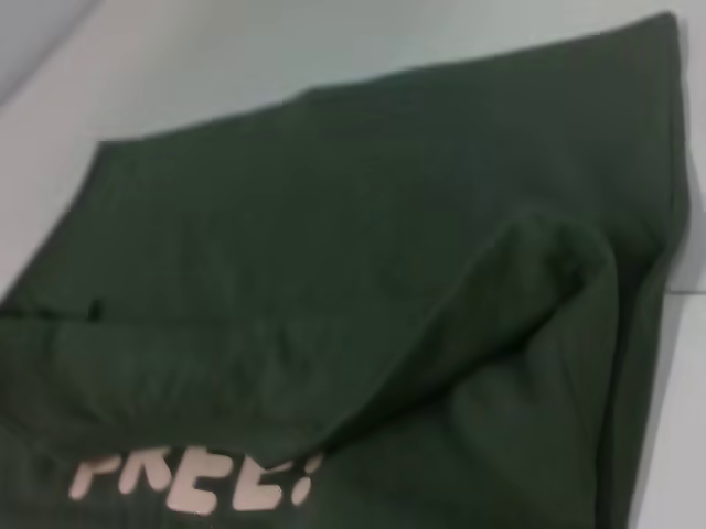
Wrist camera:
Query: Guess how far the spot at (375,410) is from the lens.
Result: around 0.330 m
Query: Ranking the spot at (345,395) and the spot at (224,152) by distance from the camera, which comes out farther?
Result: the spot at (224,152)
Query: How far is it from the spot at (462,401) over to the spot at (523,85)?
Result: around 0.257 m
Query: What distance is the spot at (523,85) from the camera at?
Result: around 0.481 m
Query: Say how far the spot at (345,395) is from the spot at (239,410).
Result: around 0.066 m
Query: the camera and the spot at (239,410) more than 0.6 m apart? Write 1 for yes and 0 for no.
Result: 0
